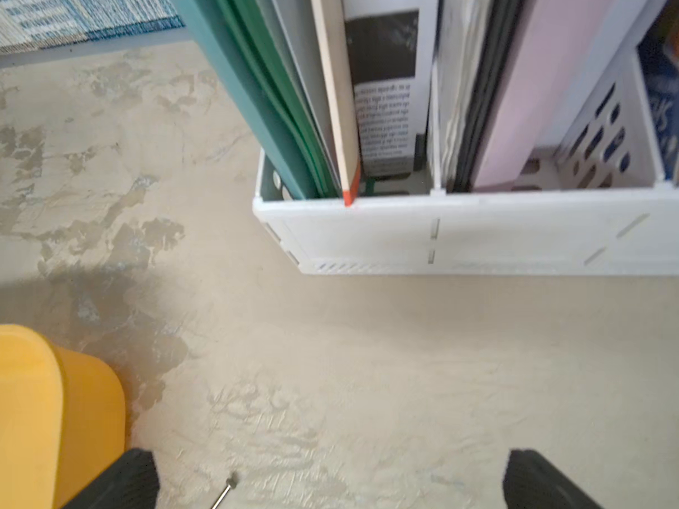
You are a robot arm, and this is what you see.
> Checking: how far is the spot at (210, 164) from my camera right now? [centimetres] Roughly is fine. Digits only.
30
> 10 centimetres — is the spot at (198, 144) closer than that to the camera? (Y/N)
N
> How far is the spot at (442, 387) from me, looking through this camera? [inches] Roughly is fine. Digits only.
9
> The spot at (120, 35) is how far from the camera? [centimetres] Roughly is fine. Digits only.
40
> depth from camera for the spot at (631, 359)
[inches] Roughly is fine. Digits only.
8
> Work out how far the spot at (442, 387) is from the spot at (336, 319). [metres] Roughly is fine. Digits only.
0.07
